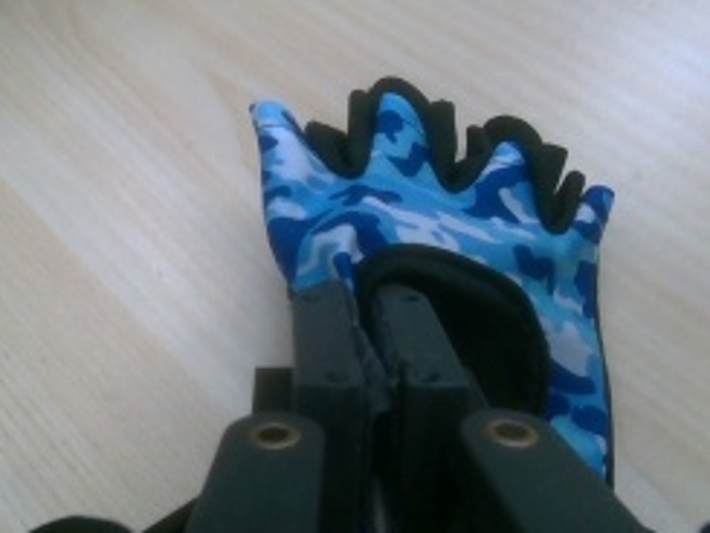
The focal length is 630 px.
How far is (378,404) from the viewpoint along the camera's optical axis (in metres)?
0.081

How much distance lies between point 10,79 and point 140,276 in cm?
8.6

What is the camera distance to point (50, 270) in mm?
158

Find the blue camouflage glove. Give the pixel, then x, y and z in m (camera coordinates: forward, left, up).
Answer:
(436,204), at (0.126, -0.016, 0.012)

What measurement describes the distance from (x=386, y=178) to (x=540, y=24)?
12.2 centimetres

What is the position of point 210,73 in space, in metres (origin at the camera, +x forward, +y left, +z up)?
(0.196, 0.046, 0.060)

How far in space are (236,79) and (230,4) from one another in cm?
3.5

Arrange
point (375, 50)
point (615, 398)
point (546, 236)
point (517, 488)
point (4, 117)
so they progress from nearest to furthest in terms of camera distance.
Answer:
point (517, 488) → point (546, 236) → point (615, 398) → point (4, 117) → point (375, 50)

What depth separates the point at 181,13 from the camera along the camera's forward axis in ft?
0.684

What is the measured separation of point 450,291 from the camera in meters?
0.107

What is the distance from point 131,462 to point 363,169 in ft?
0.269

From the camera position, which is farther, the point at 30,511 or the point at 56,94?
the point at 56,94

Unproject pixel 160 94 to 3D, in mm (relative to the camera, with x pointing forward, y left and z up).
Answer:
(190, 60, 53)

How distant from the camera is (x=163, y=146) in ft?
0.592

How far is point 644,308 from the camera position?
0.543ft

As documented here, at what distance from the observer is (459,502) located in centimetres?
7.2

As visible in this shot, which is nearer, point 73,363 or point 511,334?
point 511,334

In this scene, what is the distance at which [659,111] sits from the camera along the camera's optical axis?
200mm
